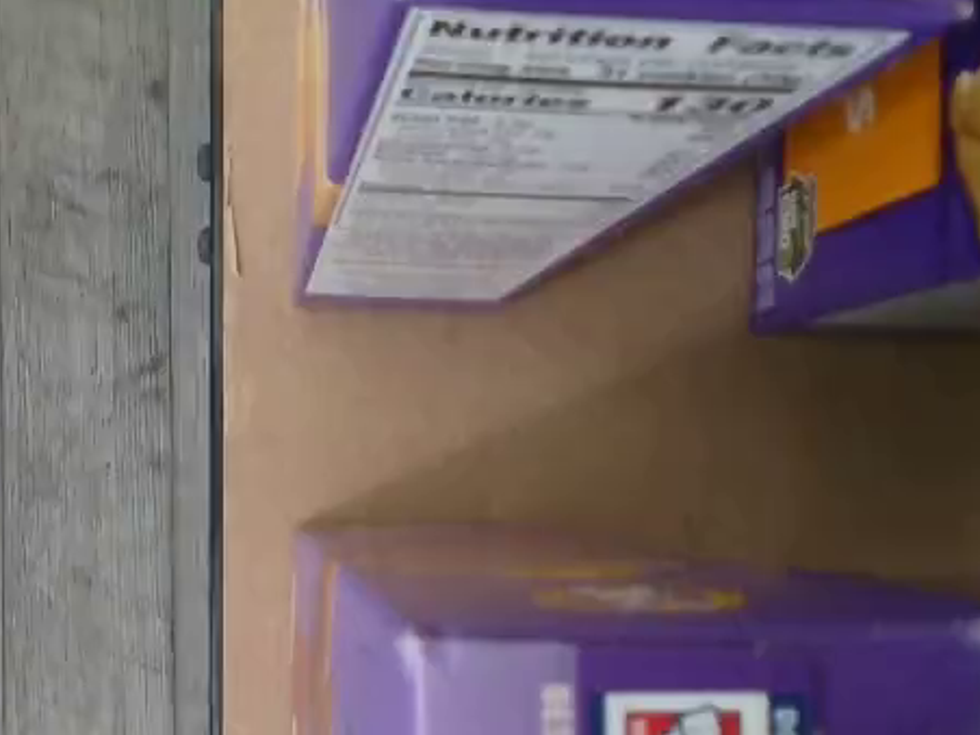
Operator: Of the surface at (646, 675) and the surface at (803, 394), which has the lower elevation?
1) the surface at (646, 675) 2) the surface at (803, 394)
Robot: 2
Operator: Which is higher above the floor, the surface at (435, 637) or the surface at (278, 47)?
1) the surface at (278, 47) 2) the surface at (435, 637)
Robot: 2
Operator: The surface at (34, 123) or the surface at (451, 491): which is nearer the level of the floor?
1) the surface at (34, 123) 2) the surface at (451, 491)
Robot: 1
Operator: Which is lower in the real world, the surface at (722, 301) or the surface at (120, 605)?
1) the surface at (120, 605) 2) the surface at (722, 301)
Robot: 1
